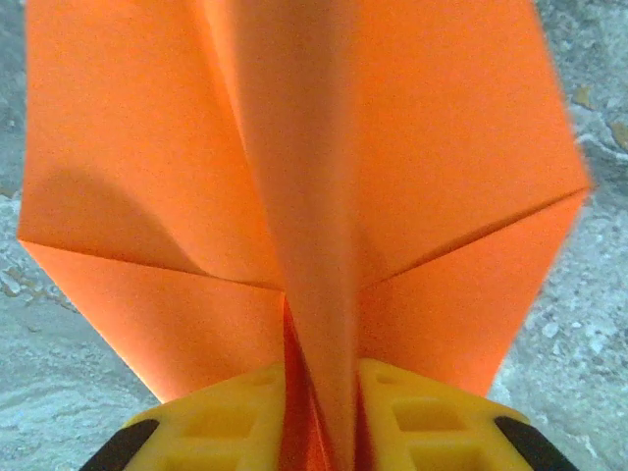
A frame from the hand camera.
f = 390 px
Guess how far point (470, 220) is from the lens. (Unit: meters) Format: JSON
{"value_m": 0.083}
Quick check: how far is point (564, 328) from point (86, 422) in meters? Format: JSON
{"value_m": 0.119}
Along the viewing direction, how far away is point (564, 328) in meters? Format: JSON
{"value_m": 0.092}
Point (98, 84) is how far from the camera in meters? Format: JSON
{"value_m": 0.075}
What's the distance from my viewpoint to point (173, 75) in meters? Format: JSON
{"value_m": 0.075}
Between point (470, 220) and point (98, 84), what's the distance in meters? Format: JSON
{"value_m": 0.081}
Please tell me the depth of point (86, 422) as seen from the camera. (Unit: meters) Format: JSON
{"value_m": 0.094}
